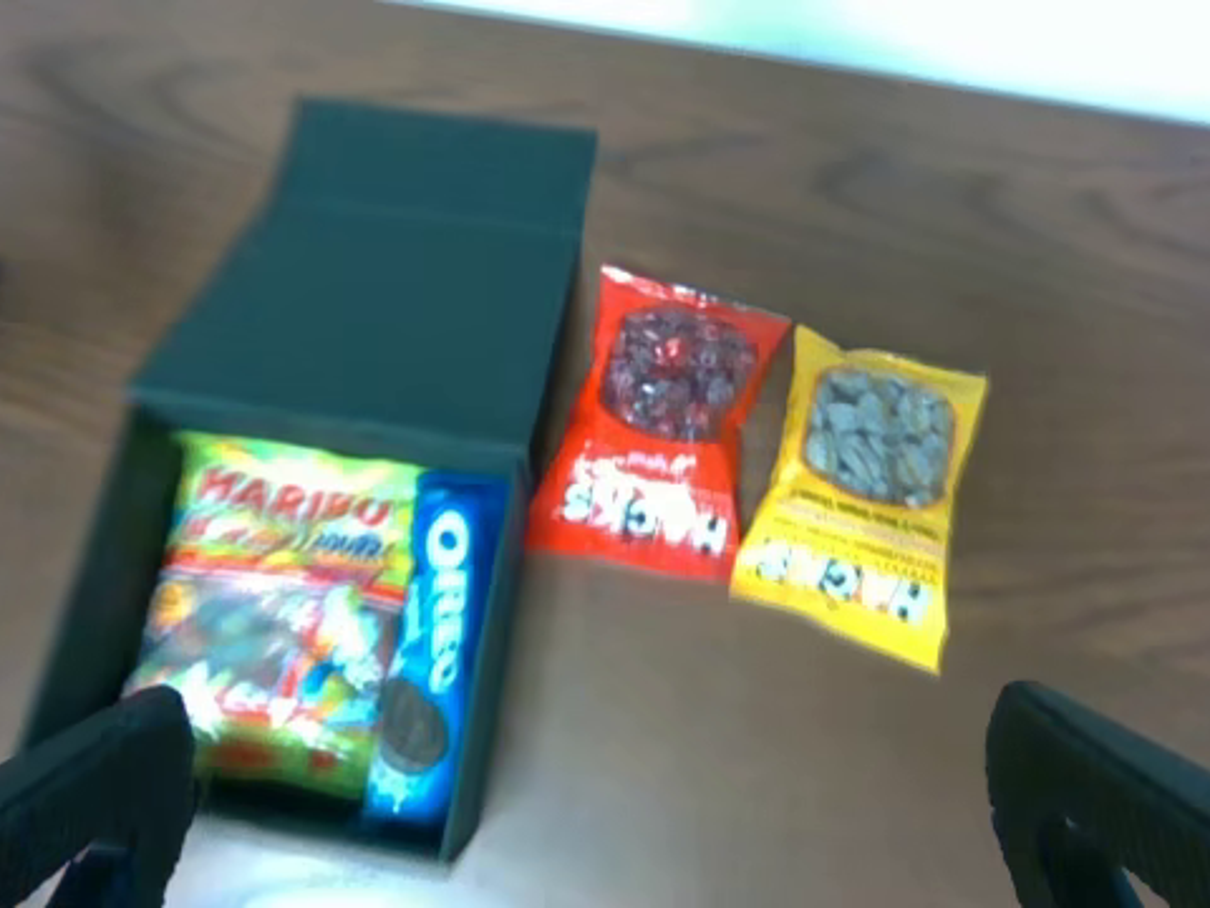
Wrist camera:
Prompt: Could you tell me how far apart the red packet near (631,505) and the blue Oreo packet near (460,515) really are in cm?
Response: 9.1cm.

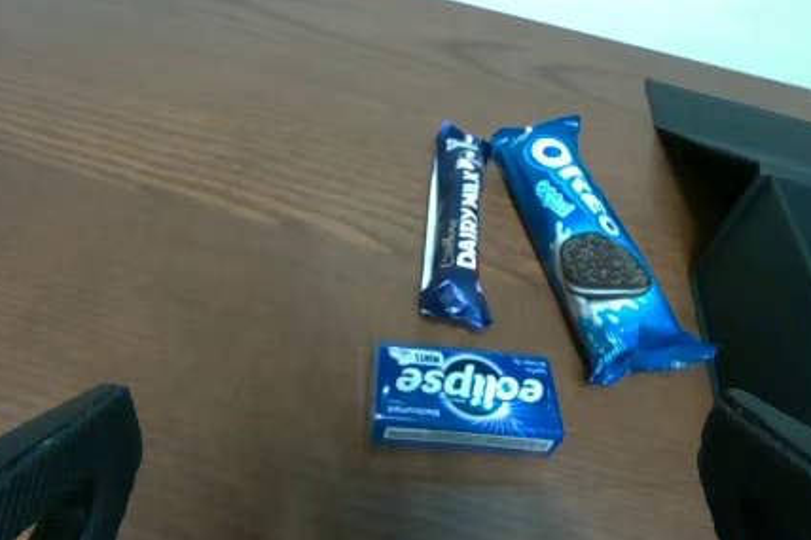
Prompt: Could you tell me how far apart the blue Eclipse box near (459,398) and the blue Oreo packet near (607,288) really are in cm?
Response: 9.0cm.

